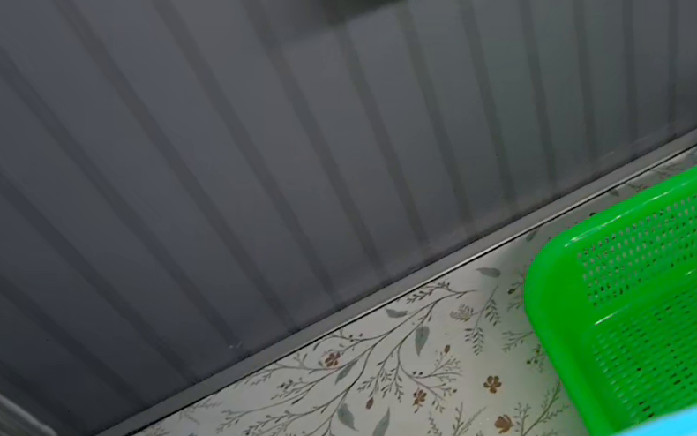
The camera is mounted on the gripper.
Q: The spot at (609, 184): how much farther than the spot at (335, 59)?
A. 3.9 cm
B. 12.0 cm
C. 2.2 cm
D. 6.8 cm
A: B. 12.0 cm
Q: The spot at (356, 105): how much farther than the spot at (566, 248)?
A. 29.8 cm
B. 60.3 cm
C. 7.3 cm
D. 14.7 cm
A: C. 7.3 cm
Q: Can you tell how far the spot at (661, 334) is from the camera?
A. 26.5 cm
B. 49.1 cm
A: B. 49.1 cm
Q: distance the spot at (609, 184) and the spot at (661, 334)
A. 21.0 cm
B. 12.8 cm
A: A. 21.0 cm
